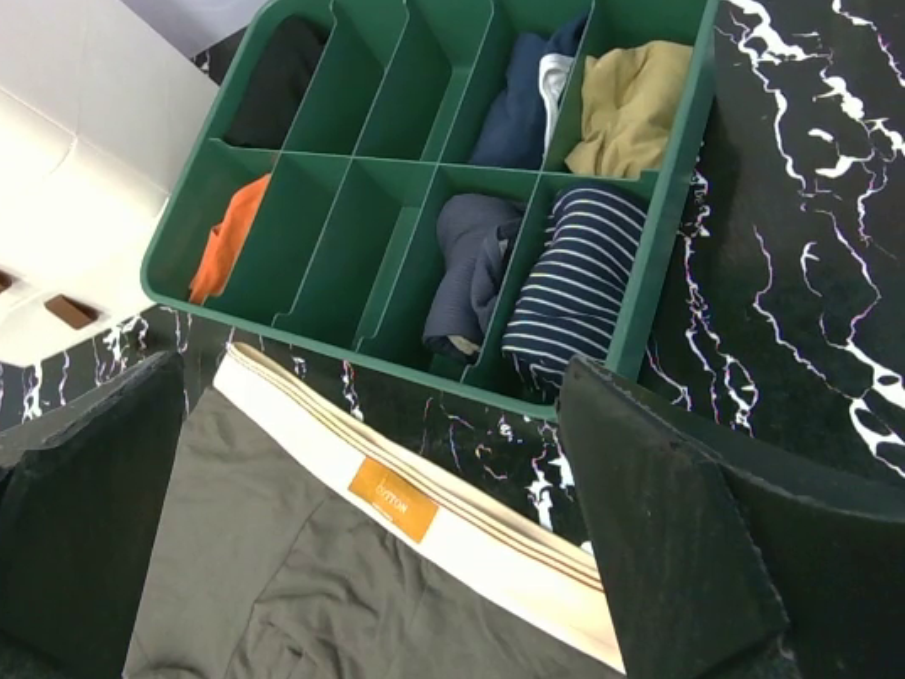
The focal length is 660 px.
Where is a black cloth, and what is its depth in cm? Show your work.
Pixel: (282, 74)
Opposite edges: (249, 73), (304, 97)
Size in the image = sqrt((304 - 249)^2 + (97 - 73)^2) = 60 px
True size ≈ 4.2 cm
Depth = focal length * true size / size in the image = 660 * 4.2 / 60 = 46.2 cm
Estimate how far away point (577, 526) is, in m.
0.319
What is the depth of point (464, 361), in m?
0.357
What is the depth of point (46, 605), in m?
0.088
